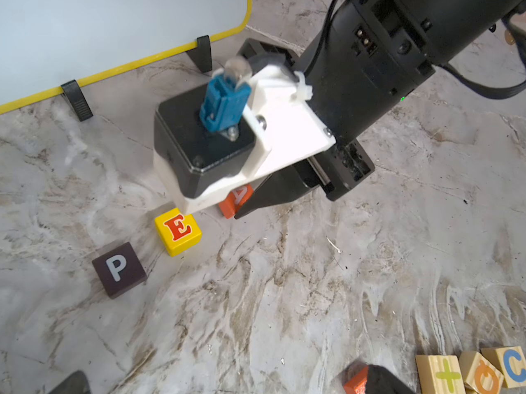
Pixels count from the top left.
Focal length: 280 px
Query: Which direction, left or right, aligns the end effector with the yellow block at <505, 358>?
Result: Right
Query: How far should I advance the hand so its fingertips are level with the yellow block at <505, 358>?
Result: 0.107 m
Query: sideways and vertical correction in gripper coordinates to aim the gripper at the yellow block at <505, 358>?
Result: 0.243 m right, then 0.119 m down
